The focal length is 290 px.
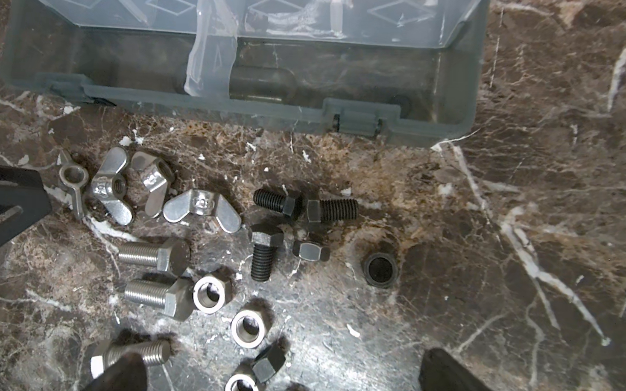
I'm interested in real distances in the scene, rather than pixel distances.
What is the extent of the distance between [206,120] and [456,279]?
0.644ft

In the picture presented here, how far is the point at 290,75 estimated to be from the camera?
8.22 inches

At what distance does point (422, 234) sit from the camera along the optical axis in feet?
0.637

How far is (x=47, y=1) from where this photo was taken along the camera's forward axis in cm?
19.3

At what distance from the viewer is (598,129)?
0.191m

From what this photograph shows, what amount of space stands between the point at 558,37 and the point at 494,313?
0.164 meters

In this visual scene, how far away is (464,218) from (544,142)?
2.50 inches

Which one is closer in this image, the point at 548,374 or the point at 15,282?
the point at 548,374

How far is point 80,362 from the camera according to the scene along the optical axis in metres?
0.208

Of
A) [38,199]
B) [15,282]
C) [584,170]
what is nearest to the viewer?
[38,199]

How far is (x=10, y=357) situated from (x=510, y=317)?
37.8 cm

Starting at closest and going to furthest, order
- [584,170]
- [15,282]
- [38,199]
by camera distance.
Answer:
[38,199], [584,170], [15,282]

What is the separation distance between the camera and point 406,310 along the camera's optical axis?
0.627 ft

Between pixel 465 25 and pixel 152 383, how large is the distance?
30.2 centimetres

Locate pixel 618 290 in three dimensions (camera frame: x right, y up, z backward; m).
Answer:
(0.173, -0.051, -0.183)

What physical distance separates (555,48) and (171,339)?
1.033 ft

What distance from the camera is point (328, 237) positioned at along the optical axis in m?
0.199

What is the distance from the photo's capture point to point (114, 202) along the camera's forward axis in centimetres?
20.7

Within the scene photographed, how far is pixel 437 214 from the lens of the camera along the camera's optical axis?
0.194 m

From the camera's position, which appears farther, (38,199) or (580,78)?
(580,78)

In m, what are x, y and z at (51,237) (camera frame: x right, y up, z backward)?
(-0.220, -0.033, -0.218)

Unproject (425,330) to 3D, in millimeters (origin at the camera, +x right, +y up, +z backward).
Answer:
(70, -80, -189)
